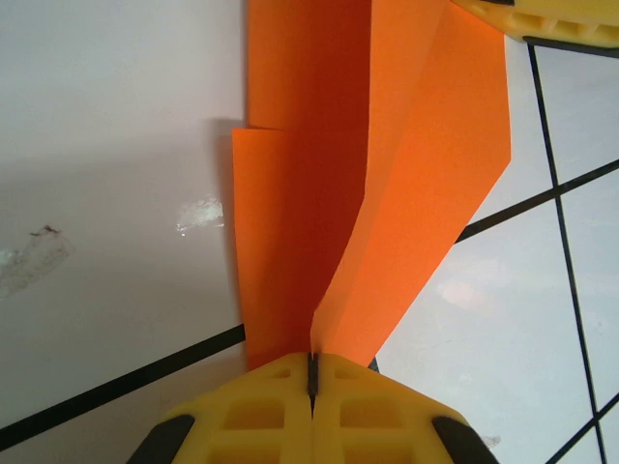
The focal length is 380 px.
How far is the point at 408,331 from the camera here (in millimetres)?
114

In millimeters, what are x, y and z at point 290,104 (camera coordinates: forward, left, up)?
(93, 4, 32)

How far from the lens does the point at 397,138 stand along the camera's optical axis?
109 millimetres

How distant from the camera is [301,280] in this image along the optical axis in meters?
0.095

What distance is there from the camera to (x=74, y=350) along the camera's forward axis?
7.5 cm

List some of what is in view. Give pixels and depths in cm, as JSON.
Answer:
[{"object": "folded orange sheet", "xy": [387, 193], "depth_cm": 10.8}]

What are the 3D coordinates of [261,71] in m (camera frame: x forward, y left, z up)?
(0.091, 0.011, 0.039)

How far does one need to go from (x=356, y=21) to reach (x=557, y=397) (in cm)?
15.5

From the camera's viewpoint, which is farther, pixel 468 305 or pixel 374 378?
pixel 468 305

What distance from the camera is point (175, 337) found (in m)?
0.084

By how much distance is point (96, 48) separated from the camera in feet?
0.251

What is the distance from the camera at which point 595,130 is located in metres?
0.159

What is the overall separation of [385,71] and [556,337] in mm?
123

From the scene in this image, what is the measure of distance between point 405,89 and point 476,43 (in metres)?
0.038

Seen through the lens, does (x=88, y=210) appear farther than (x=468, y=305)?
No

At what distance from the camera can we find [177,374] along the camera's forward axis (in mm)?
84

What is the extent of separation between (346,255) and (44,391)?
7.1 centimetres

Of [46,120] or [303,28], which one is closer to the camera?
[46,120]
